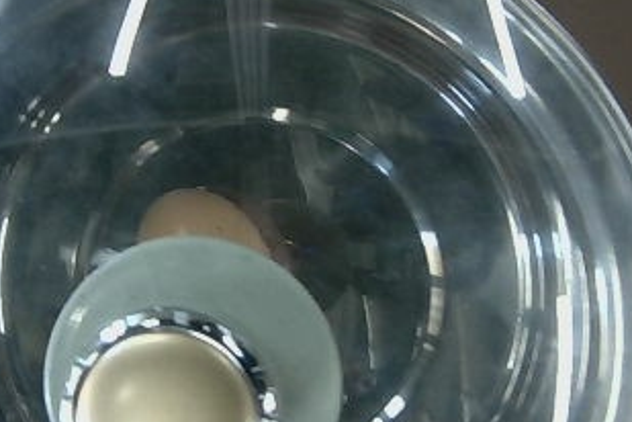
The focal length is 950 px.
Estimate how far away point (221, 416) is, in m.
0.186
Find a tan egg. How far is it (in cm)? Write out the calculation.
Position in the image: (183, 212)
Endpoints: (146, 212), (254, 224)
Size in the image = √((254 - 146)² + (224 - 212)²) = 109 px
Real size ≈ 3.7 cm
Distance = focal length × real size / size in the image = 950 × 3.7 / 109 = 32.2 cm
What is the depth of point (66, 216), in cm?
33.3
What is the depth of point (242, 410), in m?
0.187
